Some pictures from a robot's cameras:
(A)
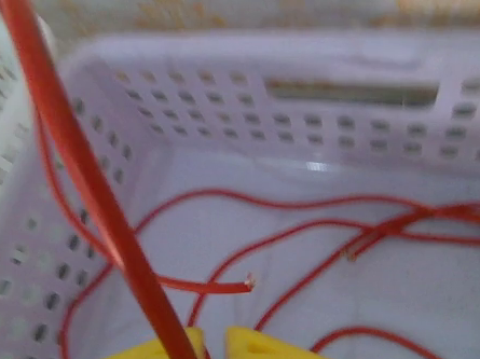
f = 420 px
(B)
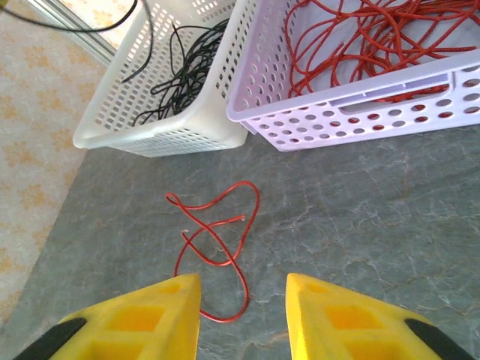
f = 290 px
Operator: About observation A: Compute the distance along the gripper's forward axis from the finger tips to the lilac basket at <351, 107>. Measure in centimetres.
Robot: 10.7 centimeters forward.
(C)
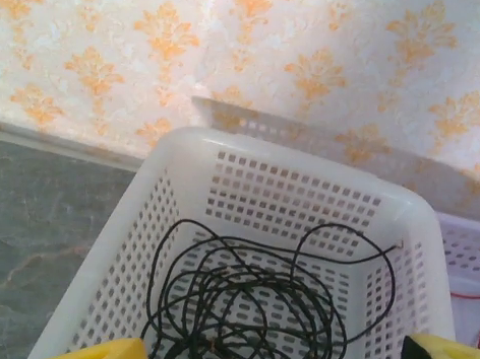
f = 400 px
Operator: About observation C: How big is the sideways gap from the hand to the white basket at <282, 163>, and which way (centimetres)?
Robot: Around 0.9 centimeters right.
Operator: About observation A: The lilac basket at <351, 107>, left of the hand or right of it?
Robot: right
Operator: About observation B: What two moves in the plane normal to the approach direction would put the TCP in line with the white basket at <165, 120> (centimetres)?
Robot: Roughly 7.1 centimeters left and 0.3 centimeters up.
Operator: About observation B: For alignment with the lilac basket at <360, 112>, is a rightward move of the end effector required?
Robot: Yes
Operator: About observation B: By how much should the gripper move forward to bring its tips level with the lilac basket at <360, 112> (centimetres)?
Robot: Around 14.4 centimeters to go.
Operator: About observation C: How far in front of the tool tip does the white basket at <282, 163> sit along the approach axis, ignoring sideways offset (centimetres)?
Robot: 28.8 centimeters.
